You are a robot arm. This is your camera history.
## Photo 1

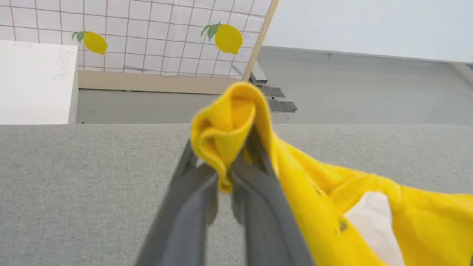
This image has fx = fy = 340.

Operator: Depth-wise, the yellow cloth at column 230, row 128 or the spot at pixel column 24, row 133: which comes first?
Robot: the yellow cloth at column 230, row 128
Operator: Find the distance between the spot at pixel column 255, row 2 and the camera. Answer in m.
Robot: 0.838 m
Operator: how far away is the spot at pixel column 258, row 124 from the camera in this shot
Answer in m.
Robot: 0.096 m
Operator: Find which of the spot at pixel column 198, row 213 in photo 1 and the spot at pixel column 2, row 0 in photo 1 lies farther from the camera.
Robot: the spot at pixel column 2, row 0 in photo 1
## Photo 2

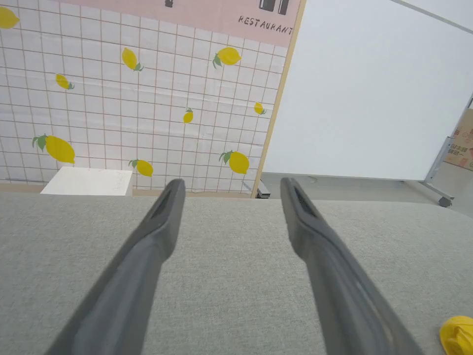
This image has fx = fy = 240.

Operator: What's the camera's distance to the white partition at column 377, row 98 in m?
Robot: 1.151 m
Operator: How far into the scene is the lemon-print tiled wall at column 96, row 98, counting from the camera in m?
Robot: 0.687 m
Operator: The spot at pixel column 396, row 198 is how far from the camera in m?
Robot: 1.420 m
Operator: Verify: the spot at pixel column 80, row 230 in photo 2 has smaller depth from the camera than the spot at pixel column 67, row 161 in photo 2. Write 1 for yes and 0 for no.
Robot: 1
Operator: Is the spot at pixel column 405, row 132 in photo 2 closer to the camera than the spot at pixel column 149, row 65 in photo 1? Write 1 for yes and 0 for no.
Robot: 0
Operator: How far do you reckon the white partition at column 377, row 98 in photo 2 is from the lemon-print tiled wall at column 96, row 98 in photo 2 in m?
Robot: 1.194 m
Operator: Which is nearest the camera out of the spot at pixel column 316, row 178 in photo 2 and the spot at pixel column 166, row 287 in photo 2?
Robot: the spot at pixel column 166, row 287 in photo 2
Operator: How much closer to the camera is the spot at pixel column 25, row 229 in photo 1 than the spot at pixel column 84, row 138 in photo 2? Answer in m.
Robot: 0.455 m
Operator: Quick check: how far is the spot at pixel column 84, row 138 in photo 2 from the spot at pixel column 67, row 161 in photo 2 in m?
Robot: 0.103 m
